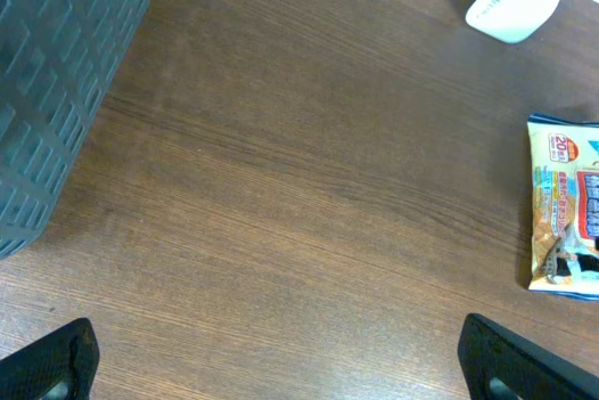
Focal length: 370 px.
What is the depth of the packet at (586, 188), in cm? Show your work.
True size ≈ 21.5 cm
Endpoints: (586, 123), (586, 299)
Size in the image = 299 − 123 = 176 px
Depth = focal length × true size ÷ size in the image = 370 × 21.5 ÷ 176 = 45.2 cm
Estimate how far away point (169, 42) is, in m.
0.397
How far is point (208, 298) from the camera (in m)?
0.355
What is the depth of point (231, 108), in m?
0.397
